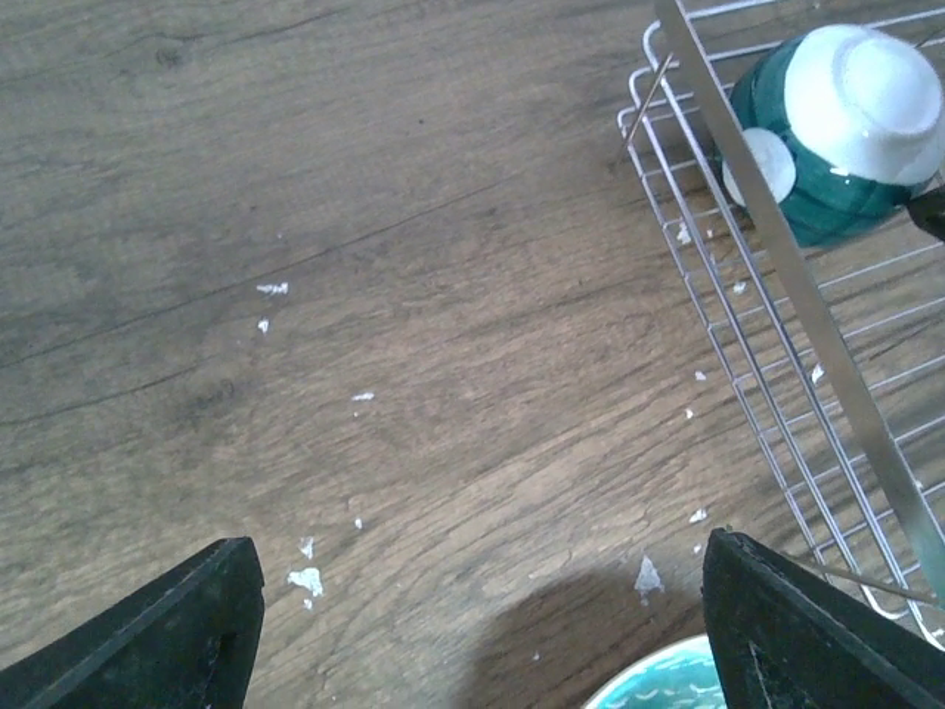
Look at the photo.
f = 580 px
Panning which way, left or right, would be a mistake if you want the rack @ x=894, y=333 centred in the shot?
=> left
After exchanging the two side halves of this picture, would the right half contain the part of the green bowl @ x=677, y=675?
=> no
